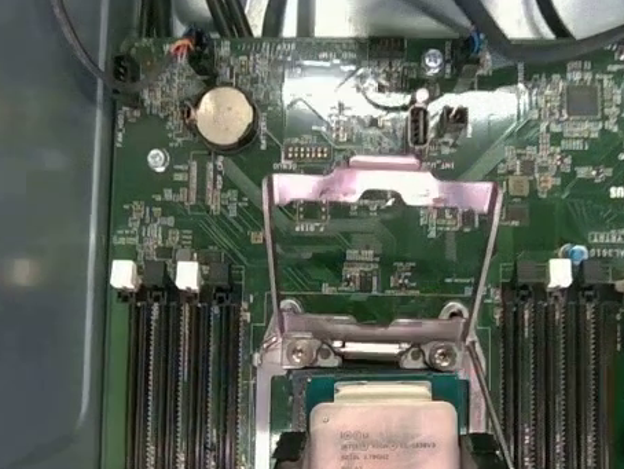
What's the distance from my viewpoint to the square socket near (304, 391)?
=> about 16.4 cm
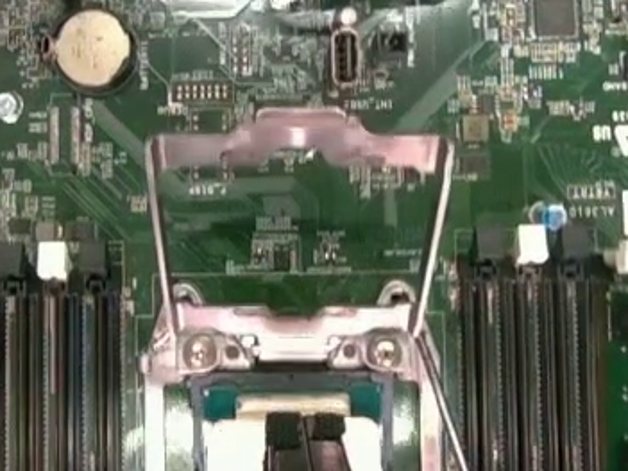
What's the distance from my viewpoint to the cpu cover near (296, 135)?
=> about 18.2 cm
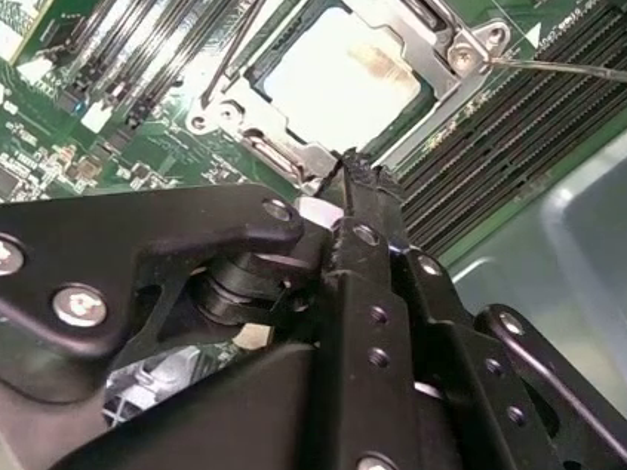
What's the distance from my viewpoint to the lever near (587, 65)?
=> about 20.0 cm
